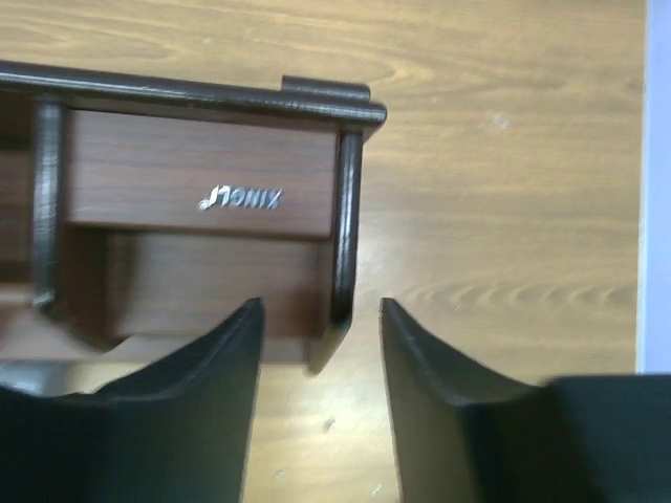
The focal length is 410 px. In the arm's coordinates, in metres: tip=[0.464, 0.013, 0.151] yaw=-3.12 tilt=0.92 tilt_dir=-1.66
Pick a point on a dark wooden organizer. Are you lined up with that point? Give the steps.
Dark wooden organizer: at (131, 267)
Where the gripper would land if it went straight down: (317, 304)
Offset right in the image ≈ -0.080 m
Offset up in the image ≈ 0.016 m
Image right, in the arm's axes = (cos(yaw), sin(yaw)) = (cos(-3.12), sin(-3.12)) = (-1.000, -0.022)
Image up, in the arm's axes = (-sin(yaw), cos(yaw)) = (0.022, -1.000)
Move = offset right * image right + offset up * image up = -0.080 * (-1.000, -0.022) + 0.016 * (0.022, -1.000) = (0.080, -0.014) m
Goal = tip + move = (0.464, 0.013) + (0.080, -0.014) = (0.544, -0.001) m
Length of the move = sqrt(0.080^2 + (-0.014)^2) = 0.081 m
Lined up (within 0.02 m)? 0.081 >= 0.02, so no
